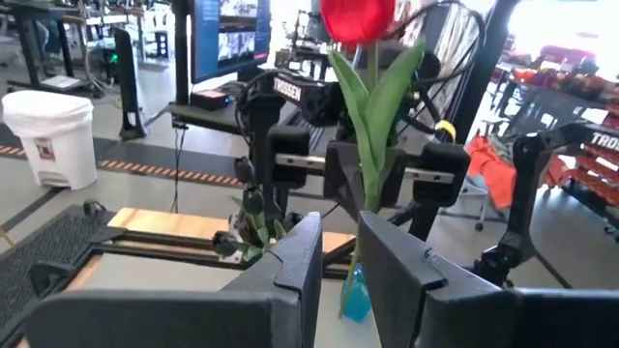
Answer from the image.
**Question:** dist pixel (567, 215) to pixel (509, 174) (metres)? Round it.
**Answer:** About 1.32 metres apart.

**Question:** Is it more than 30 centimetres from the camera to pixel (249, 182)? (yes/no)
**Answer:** Yes.

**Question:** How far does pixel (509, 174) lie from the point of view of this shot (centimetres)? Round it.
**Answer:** Estimated at 233 centimetres.

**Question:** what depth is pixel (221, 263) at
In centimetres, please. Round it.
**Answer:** Roughly 73 centimetres from the viewpoint.

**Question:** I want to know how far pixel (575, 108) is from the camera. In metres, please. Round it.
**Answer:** Estimated at 3.07 metres.

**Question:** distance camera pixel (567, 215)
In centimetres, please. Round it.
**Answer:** I'd say 304 centimetres.

